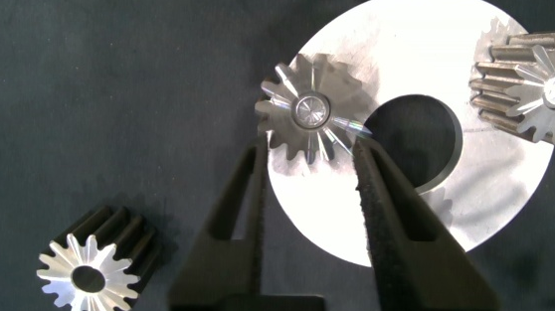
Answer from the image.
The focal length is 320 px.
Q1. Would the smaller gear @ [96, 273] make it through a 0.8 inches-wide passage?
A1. No.

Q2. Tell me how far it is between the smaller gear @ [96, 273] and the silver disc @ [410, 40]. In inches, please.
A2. Around 7.2 inches.

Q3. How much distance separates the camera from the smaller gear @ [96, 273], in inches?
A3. Around 6.1 inches.

